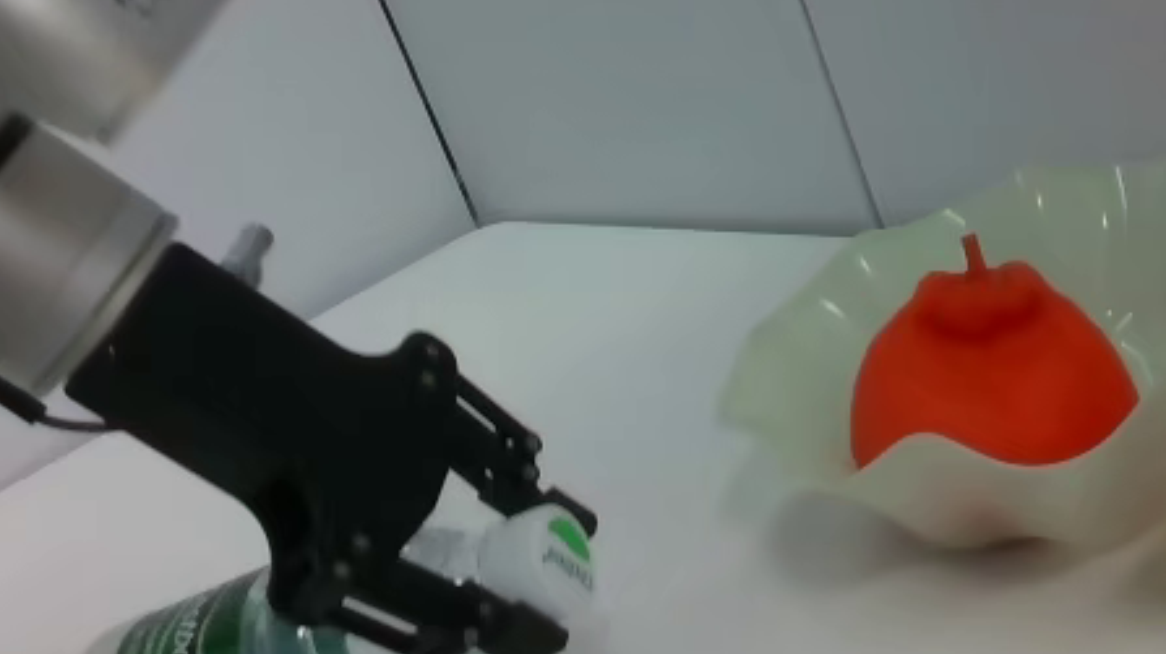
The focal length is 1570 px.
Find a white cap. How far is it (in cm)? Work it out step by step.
Location: (533, 556)
Edge pixels: (536, 509), (536, 608)
Size in pixels = 608 - 509 = 99 px
True size: about 2.8 cm
Depth = focal length * true size / size in pixels = 1570 * 2.8 / 99 = 44.4 cm
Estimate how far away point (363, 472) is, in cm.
40.6
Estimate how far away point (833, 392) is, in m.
0.551
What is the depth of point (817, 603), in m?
0.489
